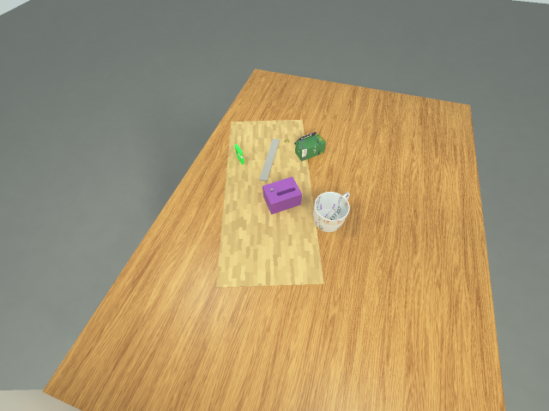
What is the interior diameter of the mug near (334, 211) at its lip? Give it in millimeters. 84 mm
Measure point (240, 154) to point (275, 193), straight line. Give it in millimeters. 184 mm
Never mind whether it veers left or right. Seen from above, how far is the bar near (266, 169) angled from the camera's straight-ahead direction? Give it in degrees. 14°
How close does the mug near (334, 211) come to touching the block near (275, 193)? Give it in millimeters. 45 mm
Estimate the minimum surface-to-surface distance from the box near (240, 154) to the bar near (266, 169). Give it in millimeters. 62 mm
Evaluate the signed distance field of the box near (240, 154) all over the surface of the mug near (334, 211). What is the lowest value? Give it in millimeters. 276 mm
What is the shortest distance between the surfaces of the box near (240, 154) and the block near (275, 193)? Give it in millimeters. 143 mm
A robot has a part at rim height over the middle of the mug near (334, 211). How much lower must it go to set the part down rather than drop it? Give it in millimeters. 69 mm
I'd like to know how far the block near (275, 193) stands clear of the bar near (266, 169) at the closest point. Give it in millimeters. 48 mm
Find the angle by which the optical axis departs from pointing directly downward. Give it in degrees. 34°
